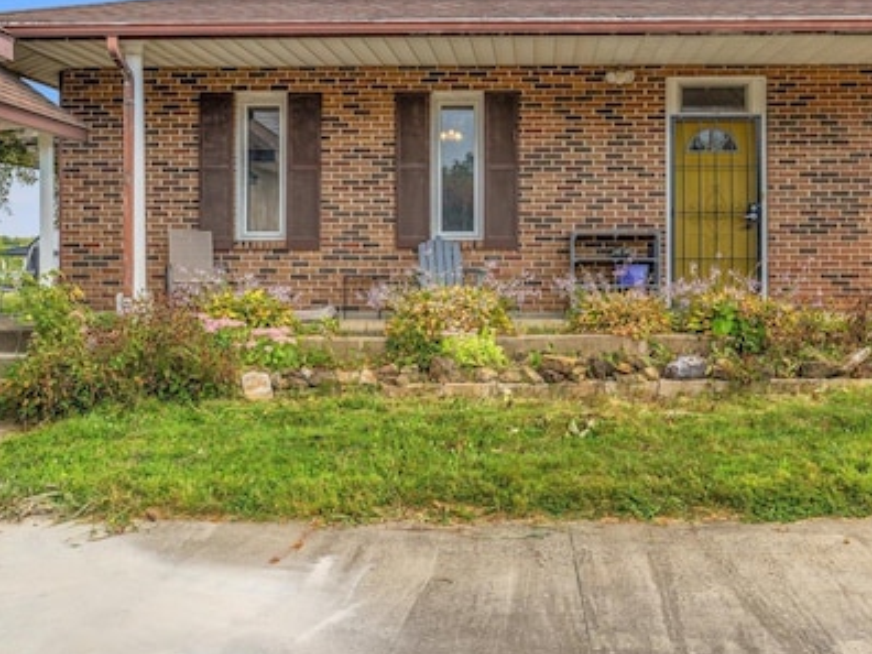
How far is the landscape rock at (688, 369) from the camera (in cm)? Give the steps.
Endpoints: (663, 369), (708, 367)
Physical size ≈ 32.6 cm
Apparent size = √((708 - 663)² + (369 - 367)²) = 45 px
Focal length ≈ 880 px
Depth = focal length · physical size / apparent size = 880 · 32.6 / 45 = 637.5 cm
